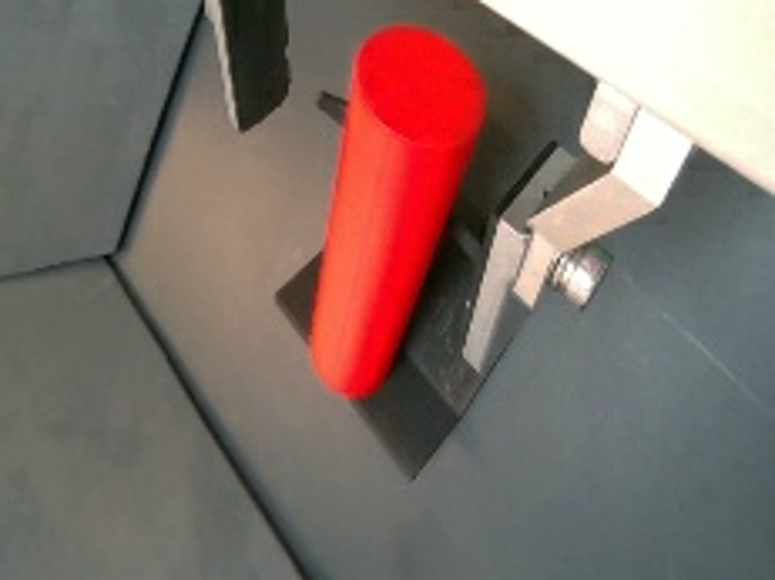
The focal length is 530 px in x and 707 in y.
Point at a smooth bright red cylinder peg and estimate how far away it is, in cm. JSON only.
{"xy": [417, 105], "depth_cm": 18.5}
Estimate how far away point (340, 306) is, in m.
0.252
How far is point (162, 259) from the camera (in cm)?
43.9
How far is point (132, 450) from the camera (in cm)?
40.7
